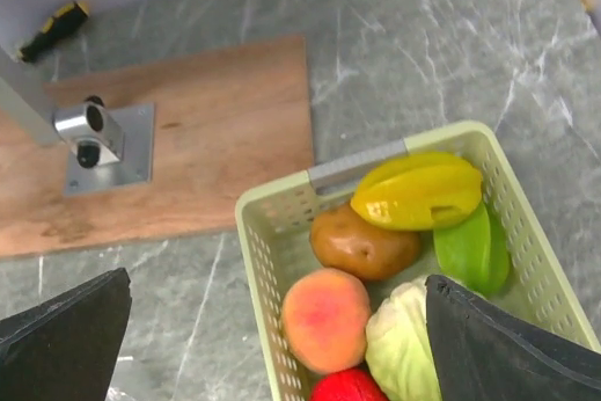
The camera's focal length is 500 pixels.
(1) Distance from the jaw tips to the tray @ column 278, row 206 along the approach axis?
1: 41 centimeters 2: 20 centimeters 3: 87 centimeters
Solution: 2
